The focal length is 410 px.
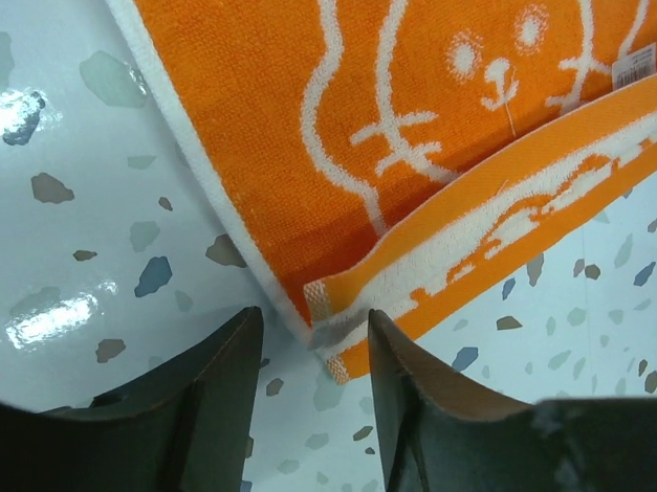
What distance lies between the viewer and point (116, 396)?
0.073 meters

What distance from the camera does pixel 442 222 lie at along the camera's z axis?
158 mm

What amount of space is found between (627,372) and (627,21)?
0.685 feet

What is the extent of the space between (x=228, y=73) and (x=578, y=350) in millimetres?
238

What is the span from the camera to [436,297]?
179 mm

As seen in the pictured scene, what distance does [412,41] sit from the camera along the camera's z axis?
0.468 feet

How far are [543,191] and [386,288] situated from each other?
84 millimetres

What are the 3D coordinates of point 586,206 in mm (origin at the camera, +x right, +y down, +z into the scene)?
(130, -20, 201)

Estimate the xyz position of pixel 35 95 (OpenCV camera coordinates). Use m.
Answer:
(-0.083, -0.042, 0.116)

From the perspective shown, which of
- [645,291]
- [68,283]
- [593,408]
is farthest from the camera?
[645,291]

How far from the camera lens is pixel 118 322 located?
0.454 ft

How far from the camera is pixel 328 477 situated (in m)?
0.188

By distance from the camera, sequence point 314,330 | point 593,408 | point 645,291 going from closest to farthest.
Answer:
point 593,408 → point 314,330 → point 645,291

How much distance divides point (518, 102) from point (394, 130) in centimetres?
5.9

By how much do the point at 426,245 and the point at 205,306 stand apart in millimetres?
87

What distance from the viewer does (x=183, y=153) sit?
127 millimetres

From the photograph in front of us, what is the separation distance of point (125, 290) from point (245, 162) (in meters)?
0.059

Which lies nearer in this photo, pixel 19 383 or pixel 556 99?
pixel 19 383

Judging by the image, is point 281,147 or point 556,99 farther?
point 556,99

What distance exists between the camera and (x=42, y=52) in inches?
4.48

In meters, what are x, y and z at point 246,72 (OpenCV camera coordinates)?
(-0.025, -0.053, 0.126)

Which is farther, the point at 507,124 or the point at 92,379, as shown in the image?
the point at 507,124

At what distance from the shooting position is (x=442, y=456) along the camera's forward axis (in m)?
0.053
